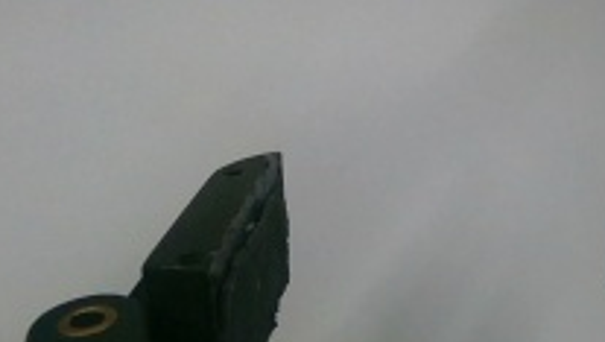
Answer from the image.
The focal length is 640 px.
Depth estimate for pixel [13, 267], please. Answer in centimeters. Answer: 19.4 cm
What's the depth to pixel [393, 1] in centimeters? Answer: 25.5 cm
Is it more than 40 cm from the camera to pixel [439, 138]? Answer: No
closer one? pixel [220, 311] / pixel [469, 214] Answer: Pixel [220, 311]
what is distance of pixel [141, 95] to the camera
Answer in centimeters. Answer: 22.8 cm
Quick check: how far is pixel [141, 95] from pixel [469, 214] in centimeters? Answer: 11.9 cm
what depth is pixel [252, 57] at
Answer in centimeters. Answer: 23.8 cm
